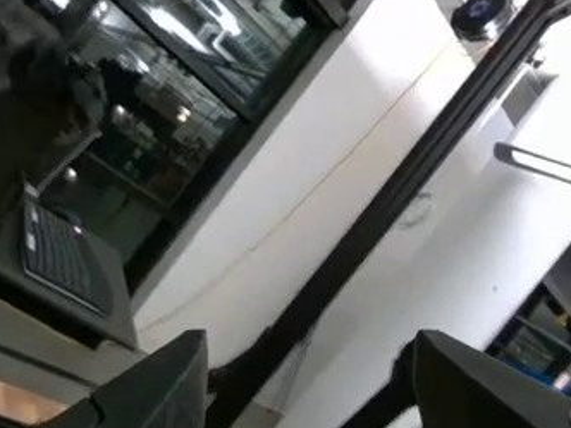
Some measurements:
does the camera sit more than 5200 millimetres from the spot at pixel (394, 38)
nope
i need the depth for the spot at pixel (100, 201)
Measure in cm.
331 centimetres
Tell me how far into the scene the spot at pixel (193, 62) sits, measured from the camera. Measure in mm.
3329 millimetres
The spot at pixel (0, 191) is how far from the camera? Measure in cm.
45 centimetres
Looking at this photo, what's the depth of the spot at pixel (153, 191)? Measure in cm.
340 centimetres
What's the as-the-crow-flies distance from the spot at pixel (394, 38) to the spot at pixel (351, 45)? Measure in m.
0.27 metres
